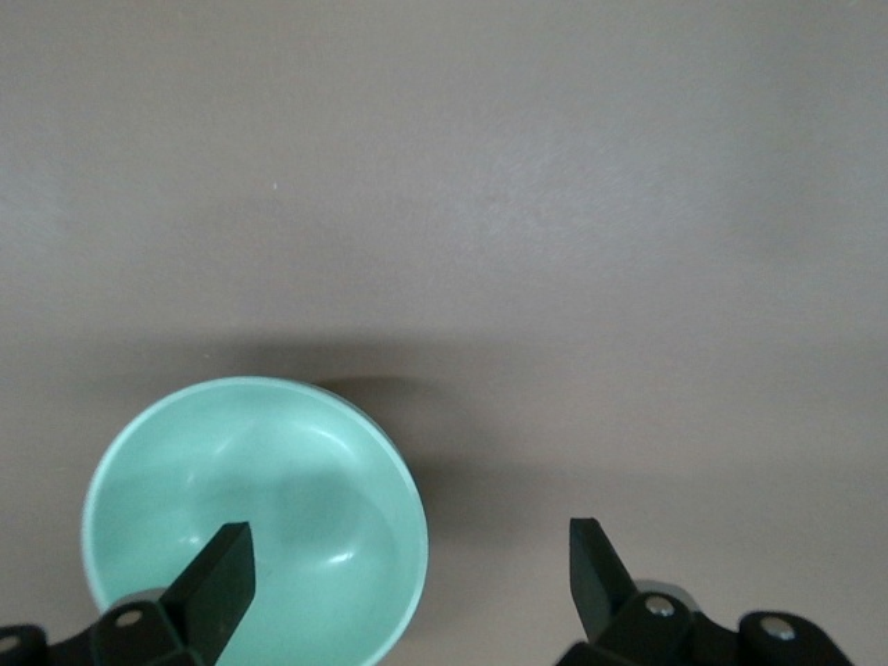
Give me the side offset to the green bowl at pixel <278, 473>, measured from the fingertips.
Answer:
6.5cm left
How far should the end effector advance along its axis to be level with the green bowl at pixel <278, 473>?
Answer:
around 7.7cm
